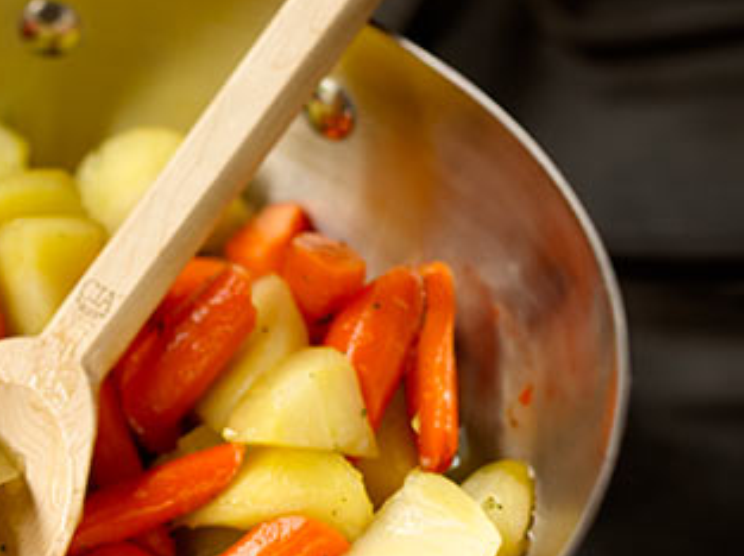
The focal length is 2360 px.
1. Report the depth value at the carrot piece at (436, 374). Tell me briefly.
Estimated at 17.8 in.
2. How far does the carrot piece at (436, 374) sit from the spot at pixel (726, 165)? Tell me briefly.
Around 4.8 in.
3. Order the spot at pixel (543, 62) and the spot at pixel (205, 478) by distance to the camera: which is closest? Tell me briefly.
Looks like the spot at pixel (205, 478).
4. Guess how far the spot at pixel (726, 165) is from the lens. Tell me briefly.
Around 20.9 in.
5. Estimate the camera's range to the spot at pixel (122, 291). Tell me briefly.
Maybe 17.0 in.
